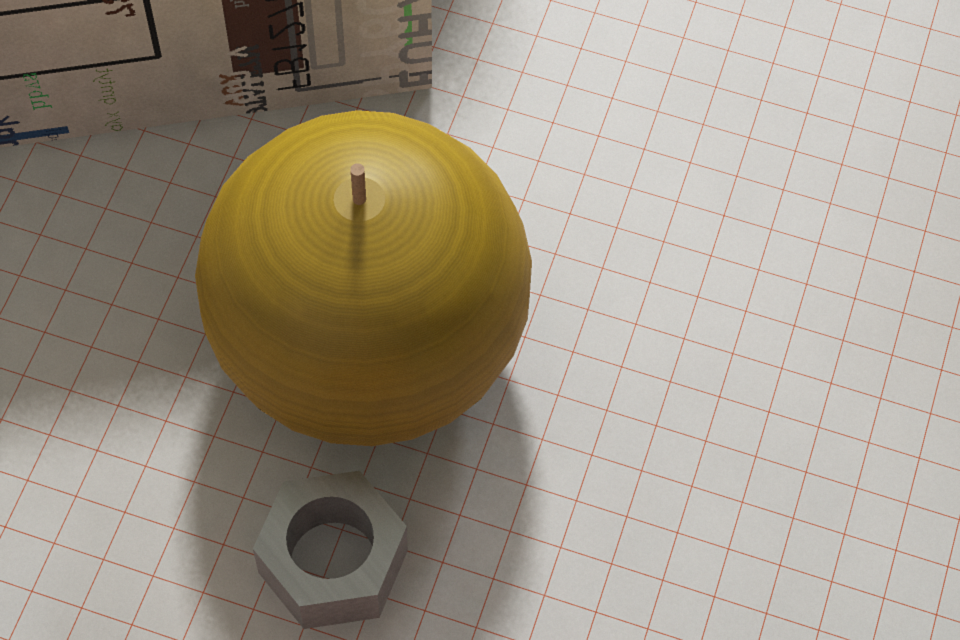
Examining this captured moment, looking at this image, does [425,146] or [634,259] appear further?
[634,259]

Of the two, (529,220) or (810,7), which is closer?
(529,220)

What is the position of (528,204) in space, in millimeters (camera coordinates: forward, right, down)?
(428, 11, -25)

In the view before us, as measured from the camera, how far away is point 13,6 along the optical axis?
39.0 centimetres

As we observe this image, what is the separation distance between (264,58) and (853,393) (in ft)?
0.467

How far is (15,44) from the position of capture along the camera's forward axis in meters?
0.400

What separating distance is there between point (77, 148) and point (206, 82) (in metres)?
0.034

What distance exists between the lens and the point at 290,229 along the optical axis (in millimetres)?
357

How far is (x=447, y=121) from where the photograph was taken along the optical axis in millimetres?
438

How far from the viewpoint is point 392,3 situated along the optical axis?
411 millimetres

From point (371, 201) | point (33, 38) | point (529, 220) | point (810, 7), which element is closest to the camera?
point (371, 201)

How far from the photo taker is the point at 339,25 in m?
0.414

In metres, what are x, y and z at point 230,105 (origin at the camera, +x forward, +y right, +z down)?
(0.433, -0.055, -0.047)

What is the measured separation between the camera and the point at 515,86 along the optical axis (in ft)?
1.452

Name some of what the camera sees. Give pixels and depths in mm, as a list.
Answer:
- nut [316,510]: 386 mm

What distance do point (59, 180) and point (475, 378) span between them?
0.379 feet

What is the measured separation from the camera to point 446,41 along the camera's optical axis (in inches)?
17.63

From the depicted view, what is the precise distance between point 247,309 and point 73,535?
0.066 meters
